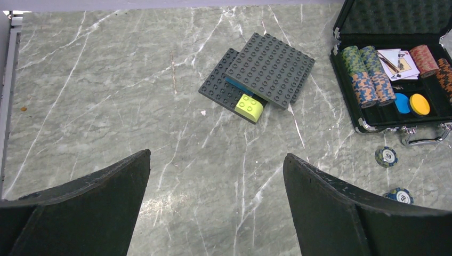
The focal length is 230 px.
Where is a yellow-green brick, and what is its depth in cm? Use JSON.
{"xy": [248, 106], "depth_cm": 42.4}
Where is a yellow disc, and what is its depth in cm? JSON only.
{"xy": [419, 105], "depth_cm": 49.7}
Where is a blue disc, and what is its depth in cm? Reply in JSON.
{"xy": [402, 101], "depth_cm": 50.4}
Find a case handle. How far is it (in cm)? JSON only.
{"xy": [446, 126], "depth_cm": 48.0}
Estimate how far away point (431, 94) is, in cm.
51.8
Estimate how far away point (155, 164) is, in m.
0.395
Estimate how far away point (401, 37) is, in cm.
53.7
